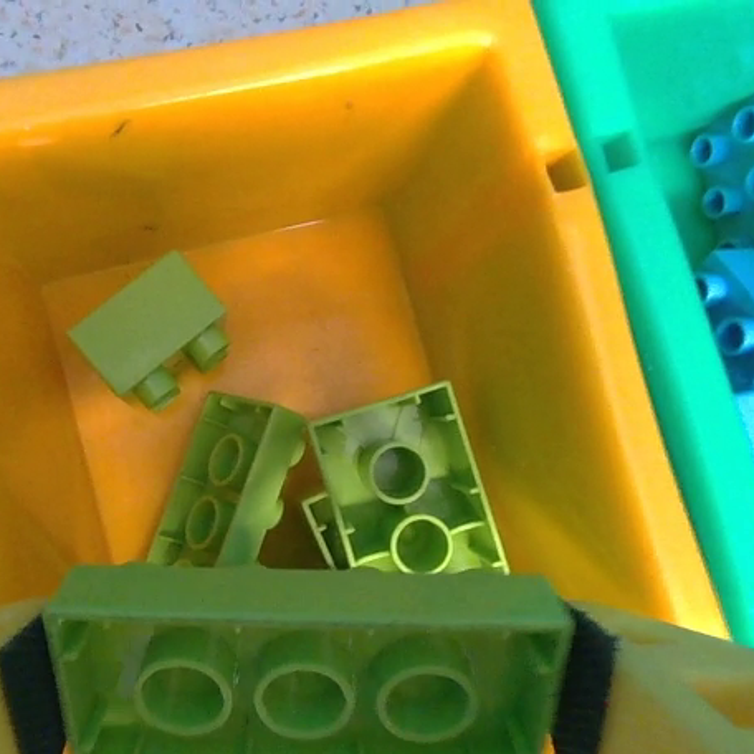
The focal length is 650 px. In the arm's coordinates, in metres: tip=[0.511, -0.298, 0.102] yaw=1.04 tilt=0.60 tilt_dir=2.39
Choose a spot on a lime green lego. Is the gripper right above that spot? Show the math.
Lime green lego: at (305, 653)
Where the gripper would land: (307, 632)
Error right in the picture ≈ -0.003 m
Error up in the picture ≈ 0.002 m
Picture right, in the arm's axes = (cos(yaw), sin(yaw)) = (cos(1.04), sin(1.04)) = (0.506, 0.862)
Picture up, in the arm's axes = (-sin(yaw), cos(yaw)) = (-0.862, 0.506)
Move = error right * picture right + error up * picture up = -0.003 * (0.506, 0.862) + 0.002 * (-0.862, 0.506) = (-0.003, -0.002) m
Goal = tip + move = (0.511, -0.298) + (-0.003, -0.002) = (0.508, -0.300) m
Length of the move = sqrt((-0.003)^2 + (-0.002)^2) = 0.004 m
Lined up (within 0.02 m)? 0.004 < 0.02, so yes
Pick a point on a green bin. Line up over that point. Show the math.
Green bin: at (599, 98)
Where the gripper would land: (307, 632)
Error right in the picture ≈ 0.051 m
Error up in the picture ≈ 0.088 m
Picture right, in the arm's axes = (cos(yaw), sin(yaw)) = (cos(1.04), sin(1.04)) = (0.506, 0.862)
Picture up, in the arm's axes = (-sin(yaw), cos(yaw)) = (-0.862, 0.506)
Move = error right * picture right + error up * picture up = 0.051 * (0.506, 0.862) + 0.088 * (-0.862, 0.506) = (-0.050, 0.088) m
Goal = tip + move = (0.511, -0.298) + (-0.050, 0.088) = (0.461, -0.210) m
Length of the move = sqrt((-0.050)^2 + 0.088^2) = 0.101 m
Lined up already (within 0.02 m)? 0.101 >= 0.02, so no
